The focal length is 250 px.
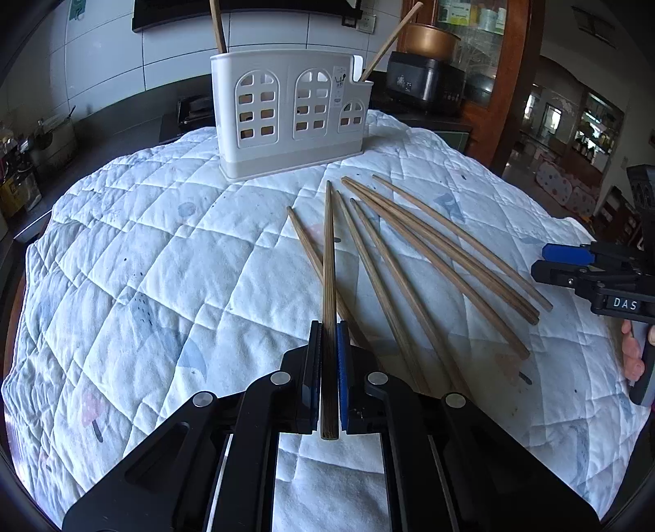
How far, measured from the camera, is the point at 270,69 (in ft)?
0.598

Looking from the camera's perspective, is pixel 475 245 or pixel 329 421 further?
pixel 475 245

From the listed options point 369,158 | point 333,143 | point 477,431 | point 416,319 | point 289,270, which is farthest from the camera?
point 369,158

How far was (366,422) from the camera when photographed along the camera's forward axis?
0.066 meters

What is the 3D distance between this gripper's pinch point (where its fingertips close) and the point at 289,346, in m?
0.025

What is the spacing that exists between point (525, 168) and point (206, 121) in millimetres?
4704

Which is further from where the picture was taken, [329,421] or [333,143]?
[333,143]

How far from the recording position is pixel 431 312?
0.157m

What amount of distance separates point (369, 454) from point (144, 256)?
0.212 meters

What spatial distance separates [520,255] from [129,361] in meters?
0.350

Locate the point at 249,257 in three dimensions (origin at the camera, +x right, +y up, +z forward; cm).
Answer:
(-5.9, 0.6, 17.8)

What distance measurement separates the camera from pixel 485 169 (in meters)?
0.367

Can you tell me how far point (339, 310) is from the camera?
6.02 inches

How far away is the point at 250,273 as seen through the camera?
168 millimetres

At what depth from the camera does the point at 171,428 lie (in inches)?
1.97

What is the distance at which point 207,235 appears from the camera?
0.191 m

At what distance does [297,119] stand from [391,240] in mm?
165

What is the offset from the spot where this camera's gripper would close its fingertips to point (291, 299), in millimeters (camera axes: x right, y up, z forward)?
(-24, 13, 26)

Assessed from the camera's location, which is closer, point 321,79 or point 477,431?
point 477,431

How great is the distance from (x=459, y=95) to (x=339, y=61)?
0.889 m

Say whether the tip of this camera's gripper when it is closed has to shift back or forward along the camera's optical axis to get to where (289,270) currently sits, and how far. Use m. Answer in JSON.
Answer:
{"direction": "forward", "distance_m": 0.042}

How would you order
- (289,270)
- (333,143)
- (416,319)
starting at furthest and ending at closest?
(333,143) > (289,270) > (416,319)

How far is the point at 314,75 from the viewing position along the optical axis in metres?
0.209

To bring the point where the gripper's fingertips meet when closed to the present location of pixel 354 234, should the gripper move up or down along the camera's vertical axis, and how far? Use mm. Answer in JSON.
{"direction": "up", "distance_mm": 59}

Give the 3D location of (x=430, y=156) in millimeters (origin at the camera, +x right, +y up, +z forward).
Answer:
(164, 178, 364)

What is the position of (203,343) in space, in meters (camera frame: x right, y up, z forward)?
(-0.073, -0.046, 0.129)

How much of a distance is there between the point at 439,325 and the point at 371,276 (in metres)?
0.057
